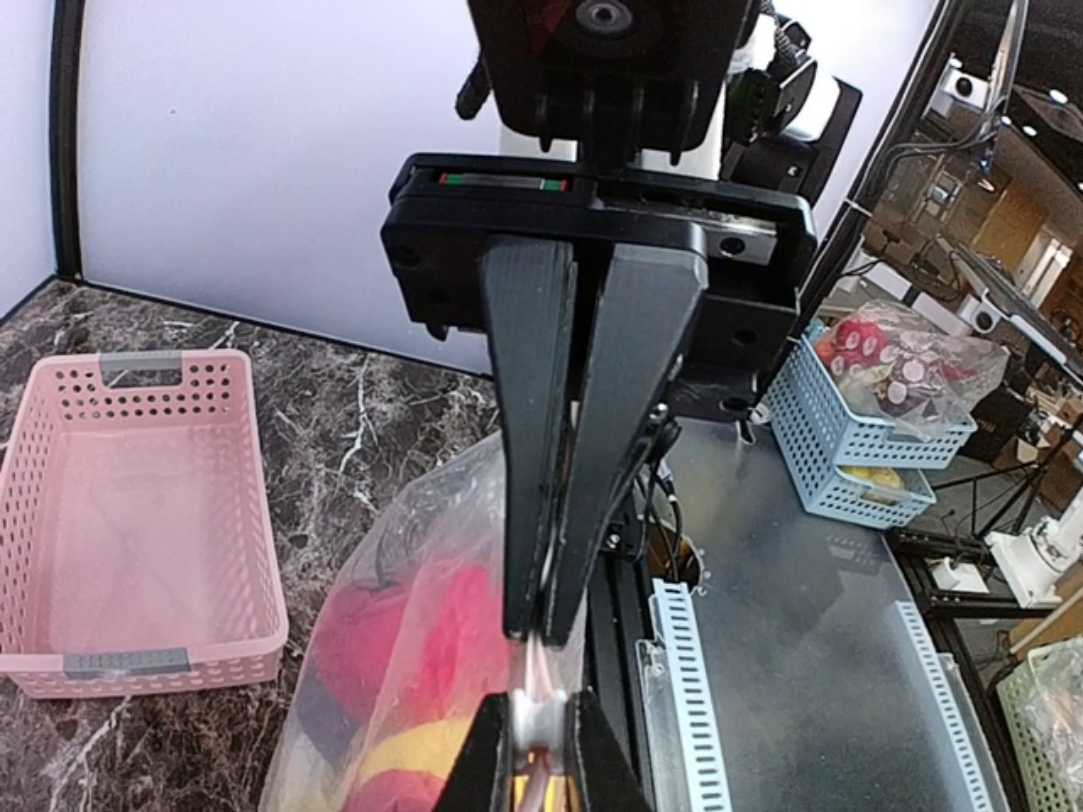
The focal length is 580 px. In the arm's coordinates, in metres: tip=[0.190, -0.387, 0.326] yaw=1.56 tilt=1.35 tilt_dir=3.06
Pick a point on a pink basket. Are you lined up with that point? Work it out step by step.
Pink basket: pixel (141, 587)
Going straight down, the gripper lands at: (541, 715)
Error right in the image ≈ -0.220 m
Error up in the image ≈ 0.166 m
Image right, in the arm's axes = (cos(yaw), sin(yaw)) = (cos(1.56), sin(1.56)) = (0.011, 1.000)
Image up, in the arm's axes = (-sin(yaw), cos(yaw)) = (-1.000, 0.011)
Move = error right * image right + error up * image up = -0.220 * (0.011, 1.000) + 0.166 * (-1.000, 0.011) = (-0.168, -0.218) m
New position = tip + move = (0.190, -0.387) + (-0.168, -0.218) = (0.022, -0.605) m
Distance to move = sqrt((-0.168)^2 + (-0.218)^2) = 0.275 m
Lined up (within 0.02 m)? 0.275 >= 0.02, so no
